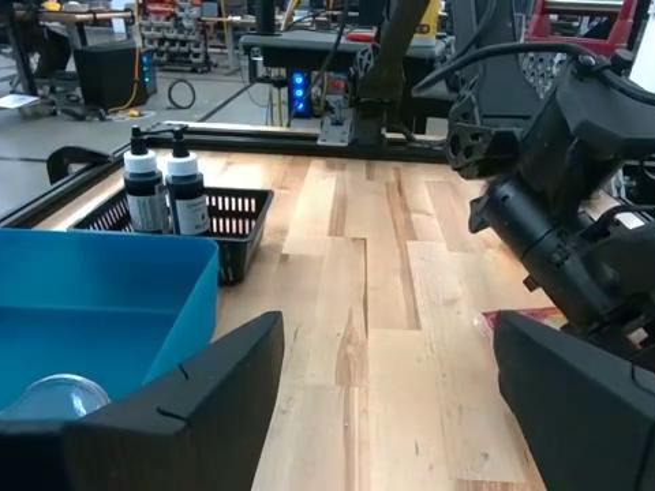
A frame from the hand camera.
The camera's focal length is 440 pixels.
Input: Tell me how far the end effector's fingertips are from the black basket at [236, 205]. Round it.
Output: Around 38 centimeters
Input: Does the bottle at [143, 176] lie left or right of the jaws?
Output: Left
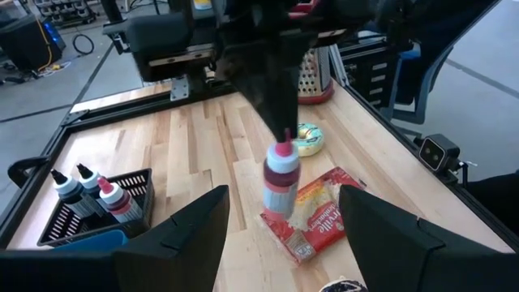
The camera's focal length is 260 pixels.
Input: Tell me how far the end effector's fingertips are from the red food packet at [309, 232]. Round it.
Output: Around 28 centimeters
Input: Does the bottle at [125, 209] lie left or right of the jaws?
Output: Left
